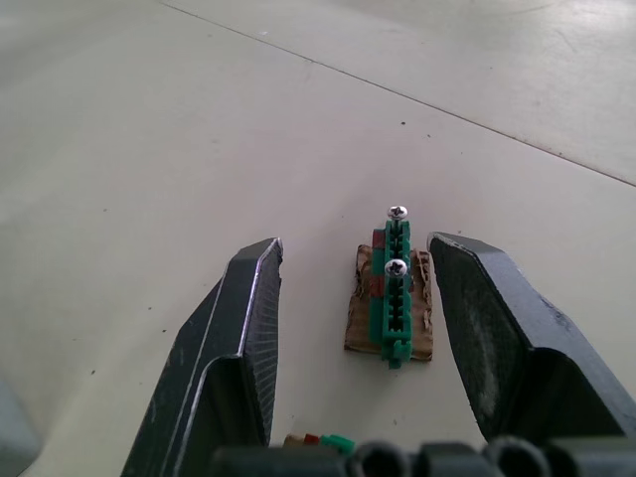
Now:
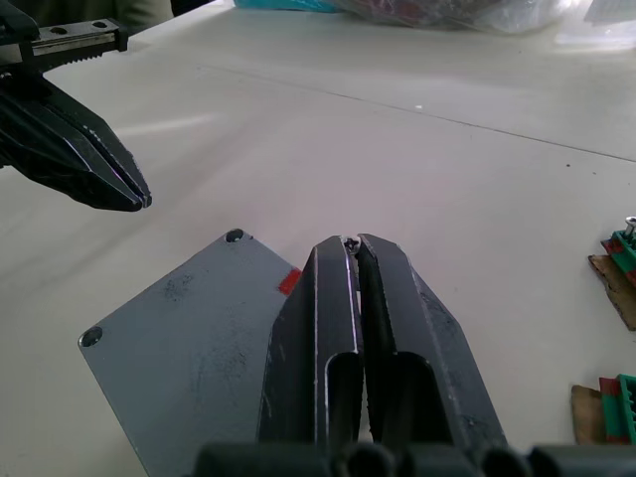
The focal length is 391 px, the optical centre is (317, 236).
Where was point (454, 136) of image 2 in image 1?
[288, 73]
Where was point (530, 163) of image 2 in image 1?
[359, 116]
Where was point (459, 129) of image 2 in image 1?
[297, 65]
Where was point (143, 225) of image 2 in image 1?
out of view
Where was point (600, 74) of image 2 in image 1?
[482, 15]
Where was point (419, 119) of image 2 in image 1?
[258, 48]
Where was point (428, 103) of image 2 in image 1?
[278, 29]
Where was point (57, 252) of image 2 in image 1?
out of view
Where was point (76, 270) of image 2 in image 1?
out of view
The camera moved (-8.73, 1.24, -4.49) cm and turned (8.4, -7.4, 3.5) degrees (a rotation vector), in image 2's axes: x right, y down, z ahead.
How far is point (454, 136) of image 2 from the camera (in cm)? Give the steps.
Same point in image 1: (288, 73)
Lens distortion: small
Without the rotation = (288, 73) rotated by (-8.4, 7.4, -3.5) degrees = (331, 138)
Shift in x = 331 − 454 = -123 px
Pixels from centre = 331 − 317 = 14 px
Depth = (focal length × move right − pixels from centre × move ahead) ÷ shift = (391 × (-8.73) − 14 × (-4.49)) ÷ (-123) = (-3413.43 − (-62.86)) ÷ (-123) = -3350.57 ÷ (-123) = 27.2 cm
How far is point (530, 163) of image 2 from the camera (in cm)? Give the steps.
Same point in image 1: (359, 116)
Lens distortion: small
Without the rotation = (359, 116) rotated by (-8.4, 7.4, -3.5) degrees = (403, 171)
Shift in x = 403 − 530 = -127 px
Pixels from centre = 403 − 317 = 86 px
Depth = (focal length × move right − pixels from centre × move ahead) ÷ shift = (391 × (-8.73) − 86 × (-4.49)) ÷ (-127) = (-3413.43 − (-386.14)) ÷ (-127) = -3027.29 ÷ (-127) = 23.8 cm
